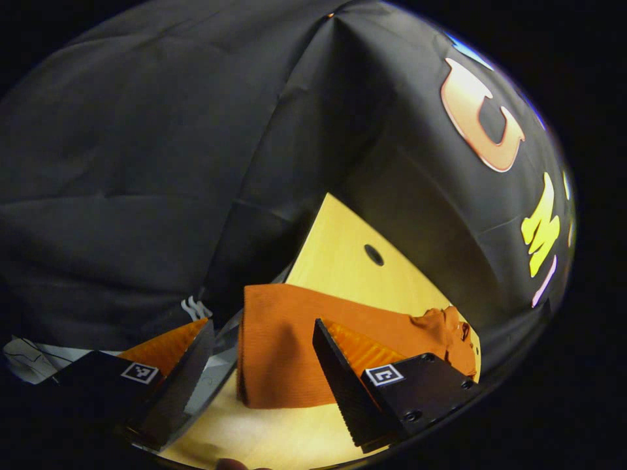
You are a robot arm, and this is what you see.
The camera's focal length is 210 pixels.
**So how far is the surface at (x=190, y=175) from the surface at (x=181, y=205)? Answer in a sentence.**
My estimate is 7.6 centimeters.

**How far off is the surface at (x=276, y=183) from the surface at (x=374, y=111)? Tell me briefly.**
Around 29.5 centimeters.

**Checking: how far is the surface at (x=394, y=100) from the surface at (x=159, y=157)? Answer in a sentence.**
It comes to 44.9 centimeters.

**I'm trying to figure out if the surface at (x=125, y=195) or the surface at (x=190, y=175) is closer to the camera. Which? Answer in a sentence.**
The surface at (x=125, y=195) is nearer.

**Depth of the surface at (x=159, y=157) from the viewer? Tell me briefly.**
25.0 centimeters, roughly.

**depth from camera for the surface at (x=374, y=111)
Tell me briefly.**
34.1 centimeters, roughly.

